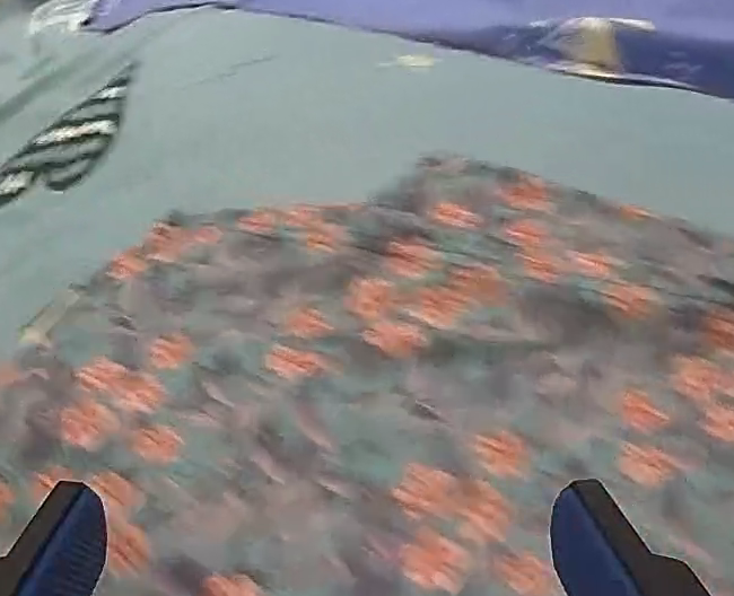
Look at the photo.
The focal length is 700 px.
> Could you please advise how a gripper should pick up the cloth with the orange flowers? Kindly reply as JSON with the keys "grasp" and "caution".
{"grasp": "pinch an edge or corner of the cloth and lift slowly", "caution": "avoid catching the fabric underneath"}
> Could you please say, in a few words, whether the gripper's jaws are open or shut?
They are open.
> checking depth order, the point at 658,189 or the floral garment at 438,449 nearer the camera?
The floral garment at 438,449
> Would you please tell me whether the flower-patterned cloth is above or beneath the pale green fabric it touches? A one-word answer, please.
Above
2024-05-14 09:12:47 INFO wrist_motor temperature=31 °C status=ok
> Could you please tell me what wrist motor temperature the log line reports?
The log line reports a wrist motor temperature of 31 °C.
